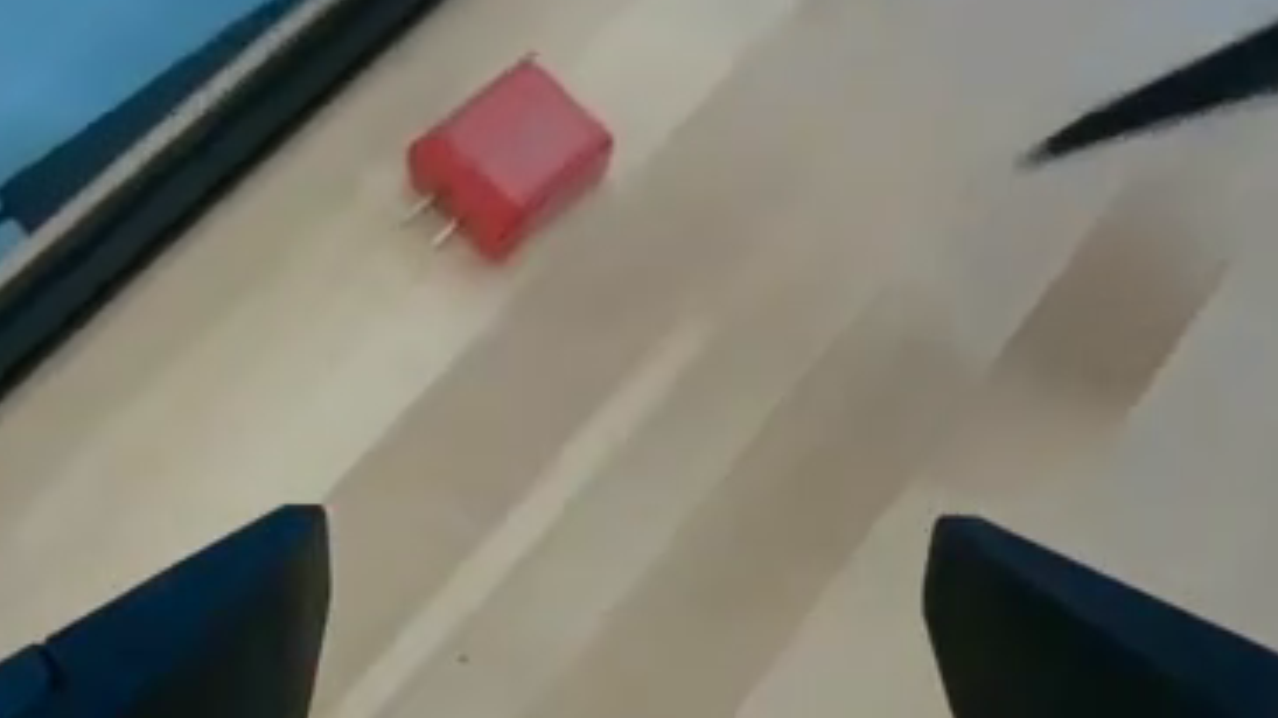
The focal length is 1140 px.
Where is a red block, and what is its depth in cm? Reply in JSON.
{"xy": [502, 162], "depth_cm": 37.9}
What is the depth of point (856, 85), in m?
0.43
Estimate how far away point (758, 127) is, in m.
0.42
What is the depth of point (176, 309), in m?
0.38
